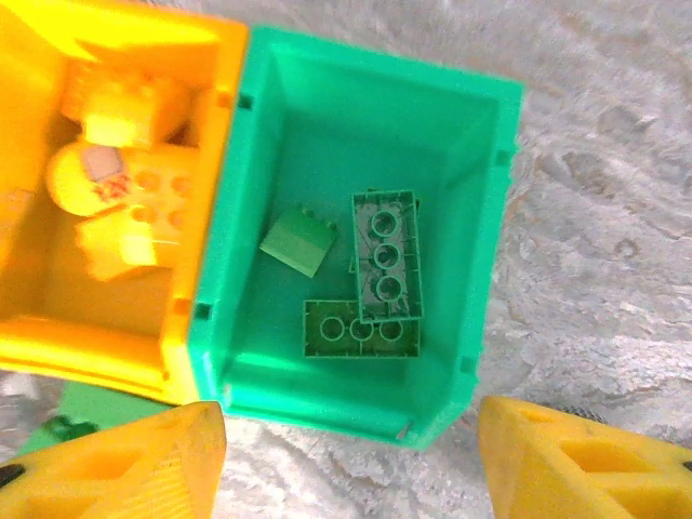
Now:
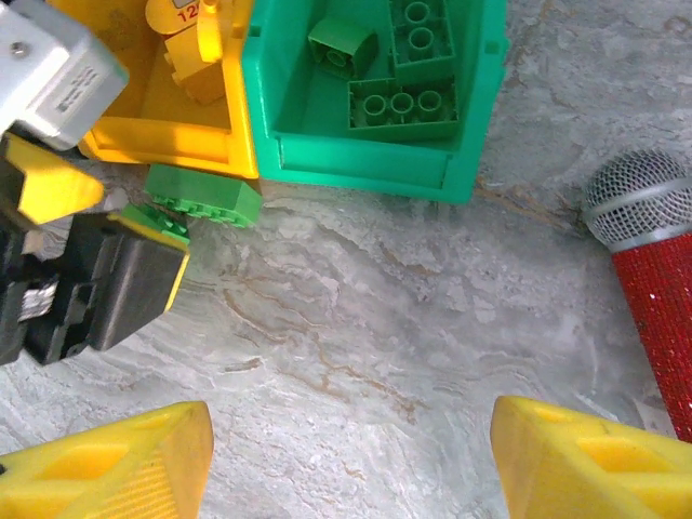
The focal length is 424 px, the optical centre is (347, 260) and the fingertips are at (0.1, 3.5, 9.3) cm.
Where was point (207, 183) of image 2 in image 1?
[139, 407]
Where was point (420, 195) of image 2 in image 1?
[375, 439]
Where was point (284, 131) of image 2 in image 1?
[232, 364]
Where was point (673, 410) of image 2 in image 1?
out of view
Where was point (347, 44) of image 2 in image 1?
[305, 263]
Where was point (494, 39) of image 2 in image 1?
[470, 356]
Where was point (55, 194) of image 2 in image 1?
out of view
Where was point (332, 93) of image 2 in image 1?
[282, 284]
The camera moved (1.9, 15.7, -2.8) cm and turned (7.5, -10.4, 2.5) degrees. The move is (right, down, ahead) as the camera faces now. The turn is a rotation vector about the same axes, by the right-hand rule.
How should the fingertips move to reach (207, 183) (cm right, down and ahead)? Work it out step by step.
Match in image 1: (139, 407)
Lens distortion: small
Corrected for the turn = (139, 407) rotated by (-7.5, 10.4, -2.5) degrees = (227, 467)
Parallax in y = 467 - 183 = 284 px
Pixels from centre = 467 - 260 = 207 px
Depth = (focal length * move down - pixels from centre * move ahead) / parallax = (424 * 15.7 - 207 * (-2.8)) / 284 = (6656.8 - (-579.6)) / 284 = 7236.4 / 284 = 25.5 cm
Right of the camera = (x - centre x) * depth / focal length = (207 - 347) * 25.5 / 424 = -8.4 cm
Down from the camera = (y - centre y) * depth / focal length = (183 - 260) * 25.5 / 424 = -4.6 cm
From the fingertips = (right, down, depth) - fingertips = (-8.4, -4.6, 25.5) - (0.1, 3.5, 9.3) = (-8.5, -8.1, 16.2) cm
If I closed now, would that point be between the fingertips? no
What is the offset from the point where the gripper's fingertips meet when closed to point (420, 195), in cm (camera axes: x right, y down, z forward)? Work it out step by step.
Match in image 1: (375, 439)
Lens distortion: small
Corrected for the turn = (375, 439) rotated by (-7.5, 10.4, -2.5) degrees = (469, 513)
Parallax in y = 513 - 195 = 318 px
Pixels from centre = 513 - 260 = 253 px
Depth = (focal length * move down - pixels from centre * move ahead) / parallax = (424 * 15.7 - 253 * (-2.8)) / 318 = (6656.8 - (-708.4)) / 318 = 7365.2 / 318 = 23.2 cm
Right of the camera = (x - centre x) * depth / focal length = (420 - 347) * 23.2 / 424 = 4.0 cm
Down from the camera = (y - centre y) * depth / focal length = (195 - 260) * 23.2 / 424 = -3.6 cm
From the fingertips = (right, down, depth) - fingertips = (4.0, -3.6, 23.2) - (0.1, 3.5, 9.3) = (3.9, -7.1, 13.9) cm
If I closed now, would that point be between the fingertips? no
